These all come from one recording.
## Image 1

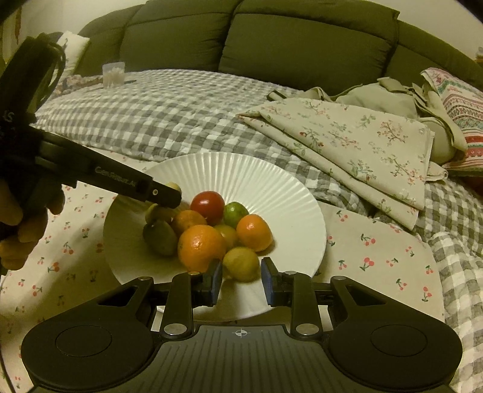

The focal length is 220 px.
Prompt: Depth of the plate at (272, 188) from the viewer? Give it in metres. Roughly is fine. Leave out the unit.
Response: 0.25

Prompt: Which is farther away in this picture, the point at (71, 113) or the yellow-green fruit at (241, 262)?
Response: point at (71, 113)

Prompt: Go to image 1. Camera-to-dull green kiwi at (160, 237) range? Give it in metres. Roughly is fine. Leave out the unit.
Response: 0.18

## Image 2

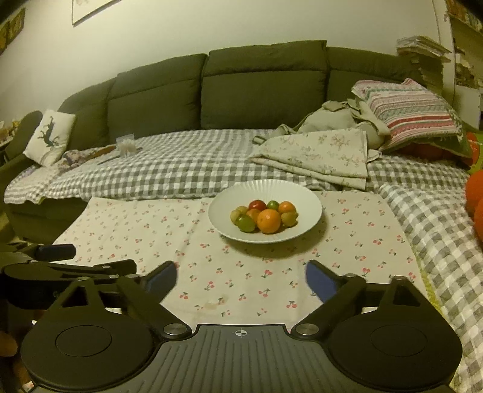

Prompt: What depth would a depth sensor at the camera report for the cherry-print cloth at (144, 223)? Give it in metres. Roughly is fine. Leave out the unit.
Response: 0.47

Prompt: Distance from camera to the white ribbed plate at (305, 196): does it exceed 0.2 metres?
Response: yes

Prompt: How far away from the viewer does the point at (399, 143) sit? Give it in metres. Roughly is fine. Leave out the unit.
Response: 0.51

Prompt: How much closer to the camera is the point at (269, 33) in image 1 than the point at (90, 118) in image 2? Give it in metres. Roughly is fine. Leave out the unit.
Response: 0.44

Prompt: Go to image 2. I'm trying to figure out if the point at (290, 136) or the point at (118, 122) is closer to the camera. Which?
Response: point at (290, 136)

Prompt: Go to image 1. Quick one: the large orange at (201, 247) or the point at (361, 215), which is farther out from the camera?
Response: point at (361, 215)

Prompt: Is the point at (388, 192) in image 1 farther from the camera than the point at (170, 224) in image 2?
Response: no

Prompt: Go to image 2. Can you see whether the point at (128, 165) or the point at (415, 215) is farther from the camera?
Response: point at (128, 165)

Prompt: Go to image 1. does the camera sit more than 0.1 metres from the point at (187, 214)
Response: yes

